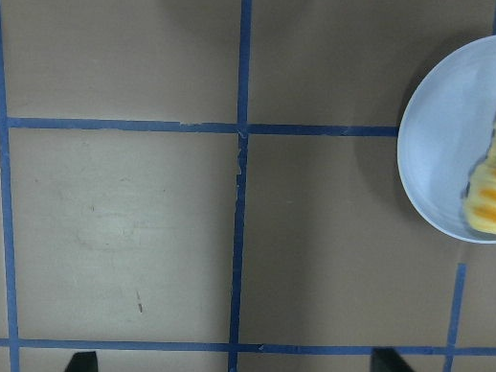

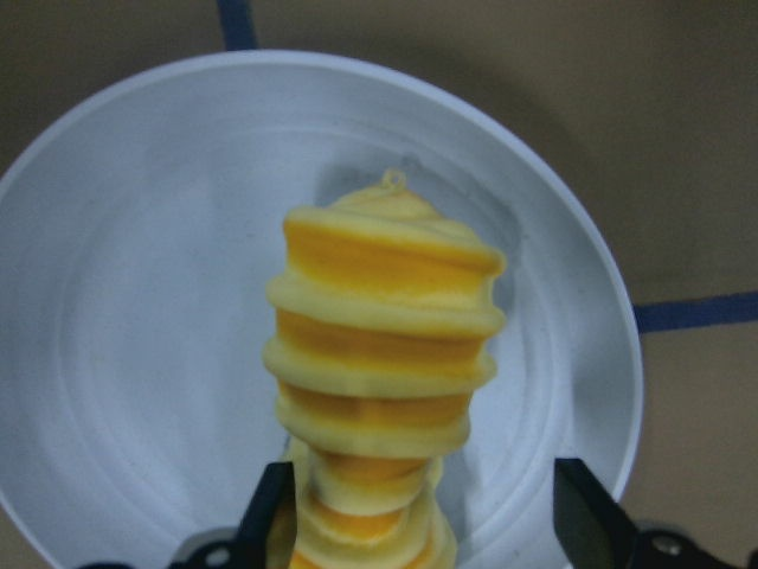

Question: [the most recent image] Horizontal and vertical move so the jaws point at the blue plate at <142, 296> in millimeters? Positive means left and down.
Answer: [89, -52]

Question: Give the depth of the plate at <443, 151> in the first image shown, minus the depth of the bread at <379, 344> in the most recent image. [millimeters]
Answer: 320

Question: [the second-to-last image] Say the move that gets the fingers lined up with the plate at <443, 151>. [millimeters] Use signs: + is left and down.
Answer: [-234, -73]

